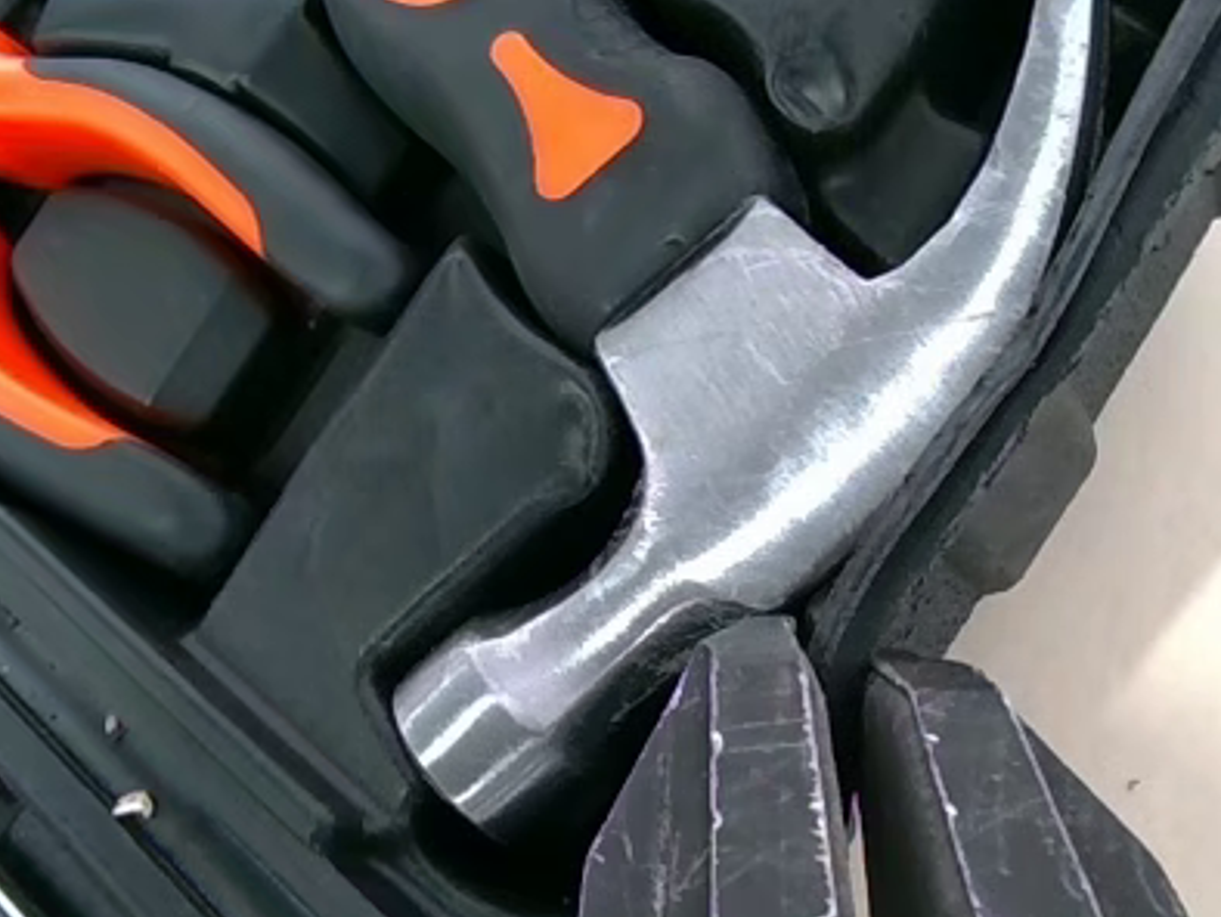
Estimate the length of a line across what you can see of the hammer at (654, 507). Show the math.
Actual span ≈ 8.7 cm
Edges: (407, 740), (1087, 102)
Span in pixels = sqrt((1087 - 407)^2 + (740 - 102)^2) = 932 px
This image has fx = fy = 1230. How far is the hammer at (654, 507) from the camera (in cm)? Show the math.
Distance from the camera = focal length * actual span / span in pixels = 1230 * 8.7 / 932 = 11.5 cm
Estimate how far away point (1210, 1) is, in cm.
10.3
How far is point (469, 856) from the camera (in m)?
0.12
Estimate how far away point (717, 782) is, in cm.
7.7
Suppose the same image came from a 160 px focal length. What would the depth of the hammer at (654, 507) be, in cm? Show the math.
Distance from the camera = focal length * actual span / span in pixels = 160 * 8.7 / 932 = 1.5 cm
